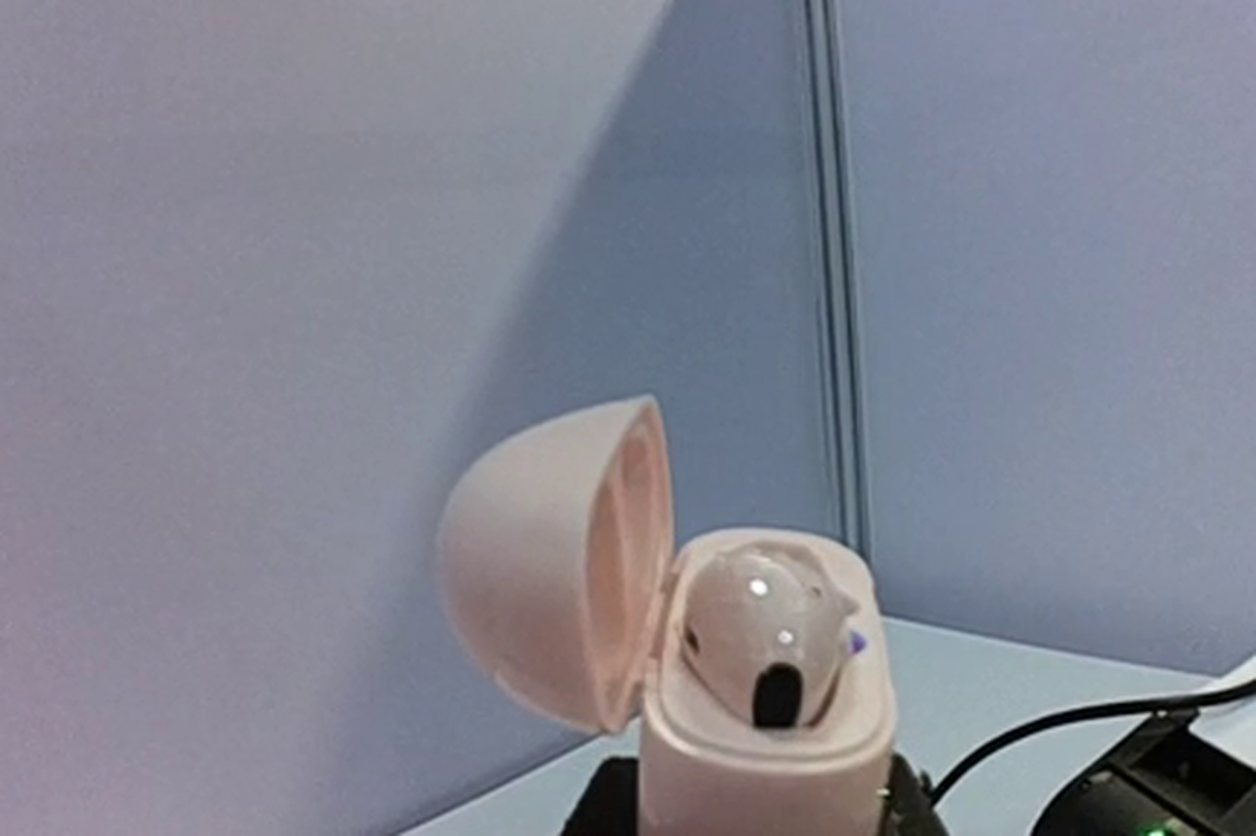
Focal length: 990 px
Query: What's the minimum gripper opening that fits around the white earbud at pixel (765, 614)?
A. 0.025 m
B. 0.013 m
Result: B. 0.013 m
